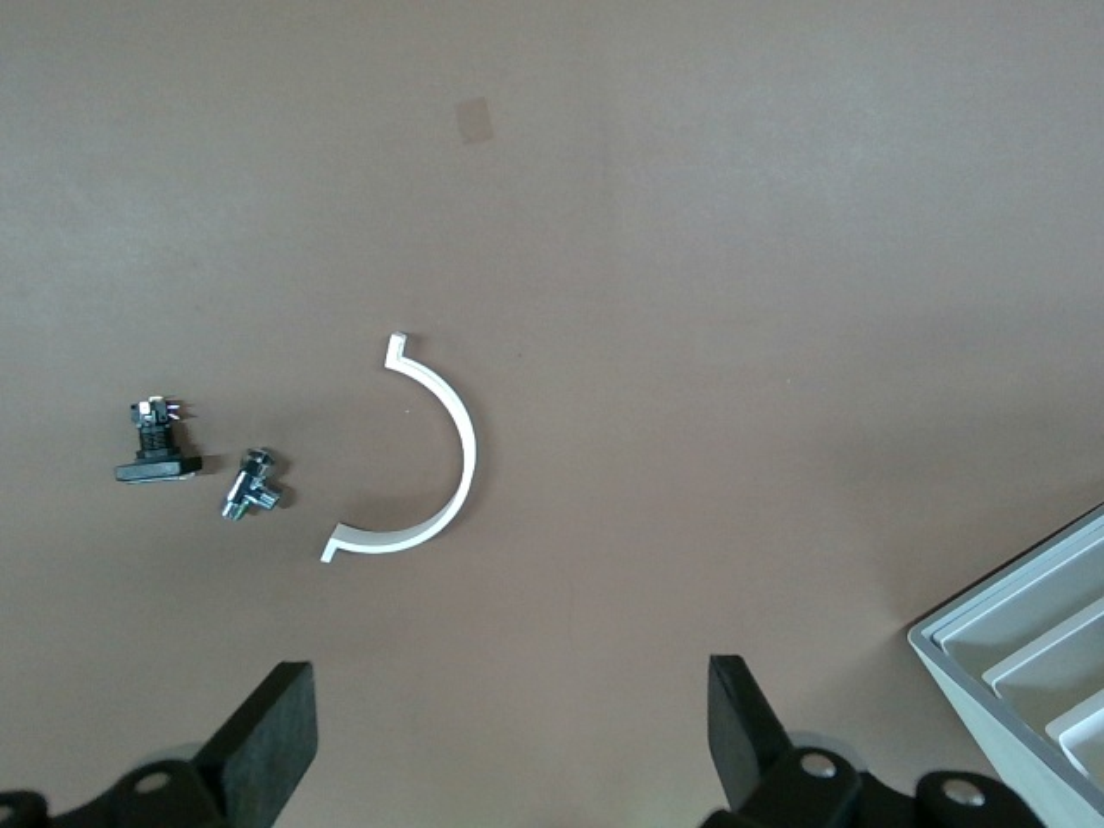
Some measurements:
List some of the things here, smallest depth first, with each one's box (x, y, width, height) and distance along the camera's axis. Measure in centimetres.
- gray plastic tray: [909, 507, 195, 307]; 50.5 cm
- silver metal connector: [223, 448, 58, 73]; 52.5 cm
- white curved plastic part: [321, 333, 155, 229]; 53.8 cm

